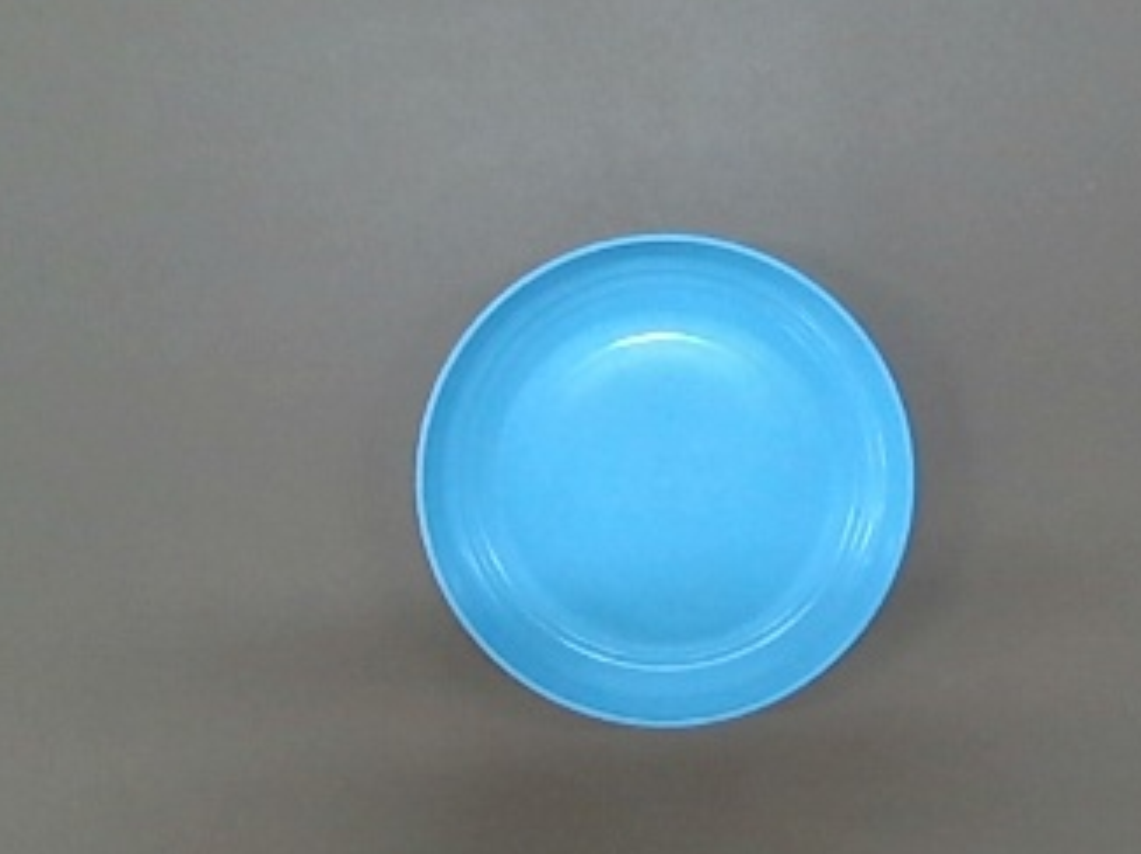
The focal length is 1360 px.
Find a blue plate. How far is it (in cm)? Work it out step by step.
Pixel: (666, 435)
Opposite edges: (418, 481), (911, 481)
Apparent span = 911 - 418 = 493 px
Real span ≈ 19.5 cm
Distance from the camera = focal length · real span / apparent span = 1360 · 19.5 / 493 = 53.8 cm
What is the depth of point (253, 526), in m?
0.562
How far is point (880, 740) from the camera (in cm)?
57.3
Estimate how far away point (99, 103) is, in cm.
54.2
